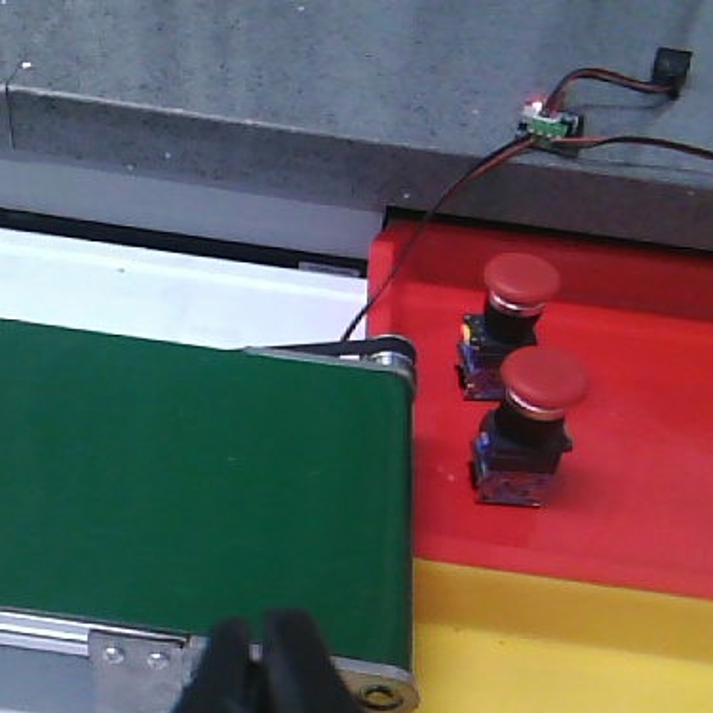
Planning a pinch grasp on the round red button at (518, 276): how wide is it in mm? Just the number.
37
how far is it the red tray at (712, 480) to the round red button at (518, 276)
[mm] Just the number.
146
